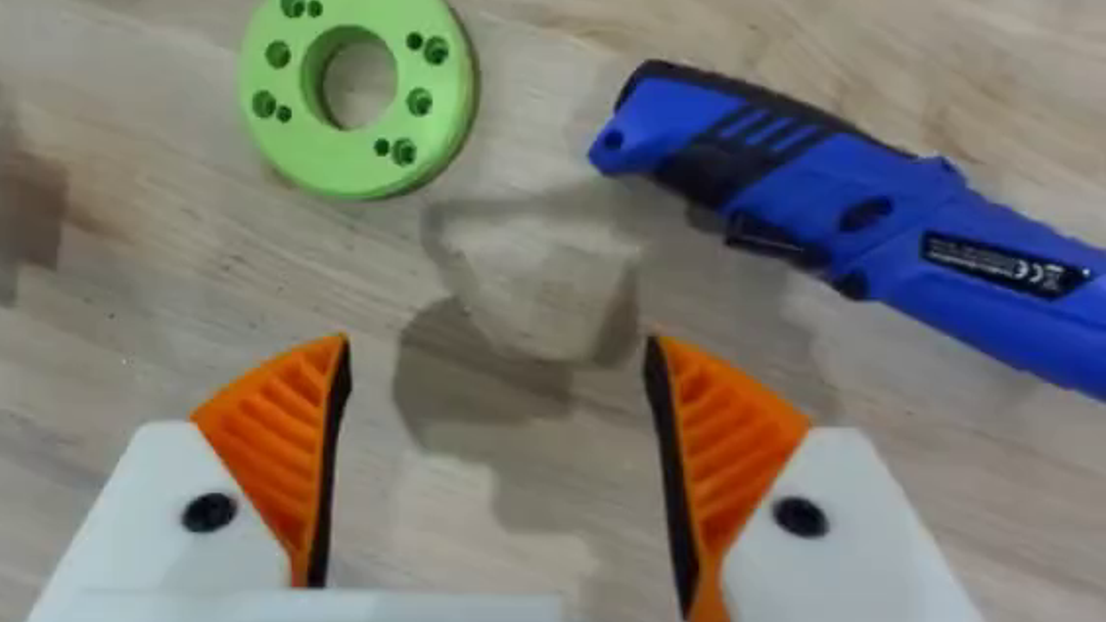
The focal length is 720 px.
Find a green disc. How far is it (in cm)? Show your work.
Pixel: (329, 12)
Opposite edges: (239, 88), (472, 88)
Apparent span = 472 - 239 = 233 px
True span ≈ 8.9 cm
Depth = focal length · true span / apparent span = 720 · 8.9 / 233 = 27.5 cm
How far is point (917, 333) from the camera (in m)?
0.27
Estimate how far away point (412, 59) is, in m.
0.26
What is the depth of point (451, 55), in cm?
26.1
